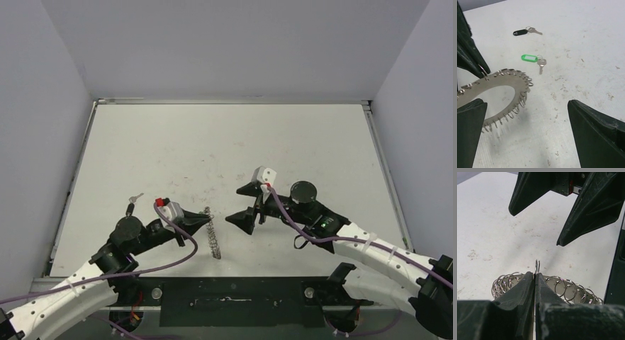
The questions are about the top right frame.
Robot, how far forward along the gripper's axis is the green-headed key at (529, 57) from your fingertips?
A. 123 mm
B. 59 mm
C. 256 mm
C
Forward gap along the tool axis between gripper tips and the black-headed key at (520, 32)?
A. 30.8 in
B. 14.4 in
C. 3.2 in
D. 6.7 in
B
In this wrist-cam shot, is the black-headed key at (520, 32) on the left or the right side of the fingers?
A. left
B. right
A
